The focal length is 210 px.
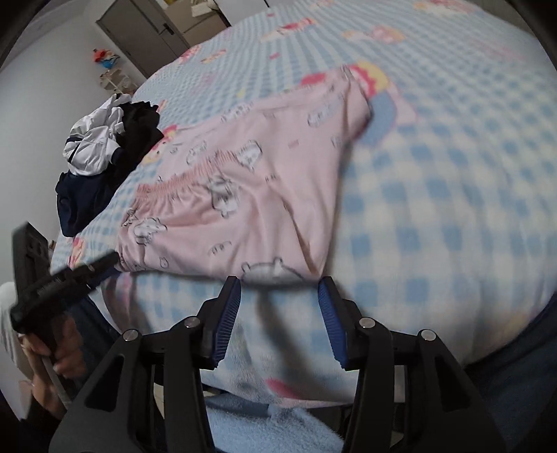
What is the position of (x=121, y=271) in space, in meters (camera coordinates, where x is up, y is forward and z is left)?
(-0.053, 0.213, 0.195)

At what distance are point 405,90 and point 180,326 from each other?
0.928 feet

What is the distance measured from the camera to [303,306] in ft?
0.421

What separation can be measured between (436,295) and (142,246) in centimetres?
23.9

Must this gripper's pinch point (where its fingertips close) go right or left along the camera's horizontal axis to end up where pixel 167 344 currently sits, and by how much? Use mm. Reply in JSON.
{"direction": "left", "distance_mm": 40}

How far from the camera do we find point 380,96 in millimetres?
178

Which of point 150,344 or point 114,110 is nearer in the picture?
point 150,344

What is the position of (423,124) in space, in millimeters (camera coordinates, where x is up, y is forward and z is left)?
(93, 141, -130)

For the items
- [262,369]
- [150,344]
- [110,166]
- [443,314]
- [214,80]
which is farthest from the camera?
[214,80]

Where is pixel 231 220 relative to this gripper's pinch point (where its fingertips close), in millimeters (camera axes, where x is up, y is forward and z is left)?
(43, 23, 34)

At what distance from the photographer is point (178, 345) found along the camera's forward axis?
2.42 inches

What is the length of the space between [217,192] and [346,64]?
0.278 metres

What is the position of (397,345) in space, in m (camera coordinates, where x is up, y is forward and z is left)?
(-0.045, 0.064, -0.046)

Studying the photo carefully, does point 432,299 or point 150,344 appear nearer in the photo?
point 150,344

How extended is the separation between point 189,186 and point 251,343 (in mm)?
144

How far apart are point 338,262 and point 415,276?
0.050m

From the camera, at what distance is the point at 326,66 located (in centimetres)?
25.8

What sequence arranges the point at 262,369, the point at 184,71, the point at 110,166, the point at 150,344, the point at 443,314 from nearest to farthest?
the point at 150,344 < the point at 443,314 < the point at 262,369 < the point at 110,166 < the point at 184,71

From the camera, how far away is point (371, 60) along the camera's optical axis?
0.737ft

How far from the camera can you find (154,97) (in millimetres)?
676

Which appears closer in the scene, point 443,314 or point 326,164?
point 443,314

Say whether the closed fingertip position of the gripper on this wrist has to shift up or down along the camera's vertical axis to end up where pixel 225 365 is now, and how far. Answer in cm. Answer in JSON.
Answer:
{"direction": "down", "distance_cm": 6.5}

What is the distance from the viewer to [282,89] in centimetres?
26.3

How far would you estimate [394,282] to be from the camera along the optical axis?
10.9cm

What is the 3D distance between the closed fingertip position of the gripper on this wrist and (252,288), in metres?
0.026

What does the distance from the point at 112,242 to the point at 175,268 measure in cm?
18.3

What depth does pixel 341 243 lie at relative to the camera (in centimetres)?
13.4
